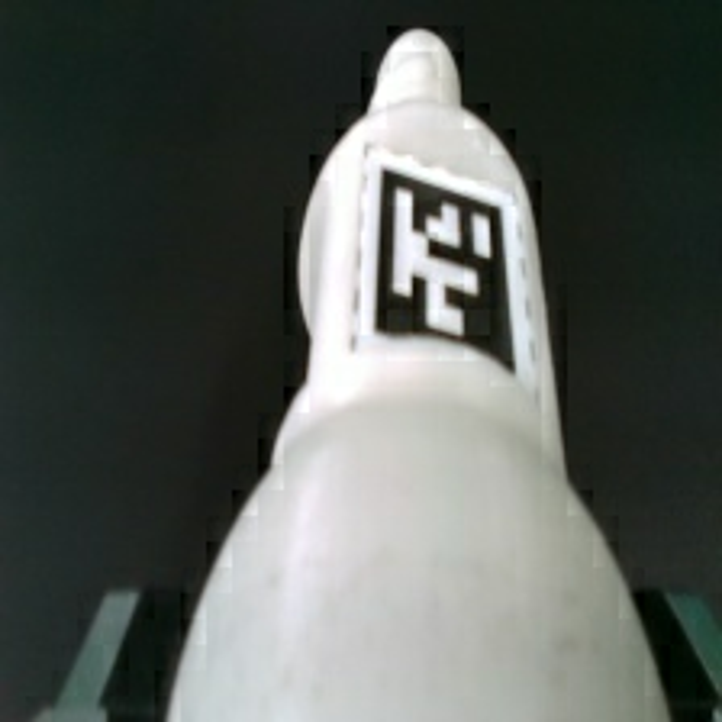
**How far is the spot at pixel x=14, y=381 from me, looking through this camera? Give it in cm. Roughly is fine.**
About 13 centimetres.

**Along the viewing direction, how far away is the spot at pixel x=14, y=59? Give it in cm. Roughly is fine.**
Looks like 16 centimetres.

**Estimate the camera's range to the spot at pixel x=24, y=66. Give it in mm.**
Its depth is about 162 millimetres.

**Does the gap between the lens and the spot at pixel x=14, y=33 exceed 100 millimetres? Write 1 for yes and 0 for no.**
1

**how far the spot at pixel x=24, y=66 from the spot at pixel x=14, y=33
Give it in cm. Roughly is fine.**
Just about 1 centimetre.

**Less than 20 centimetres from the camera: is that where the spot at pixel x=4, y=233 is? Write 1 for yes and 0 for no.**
1

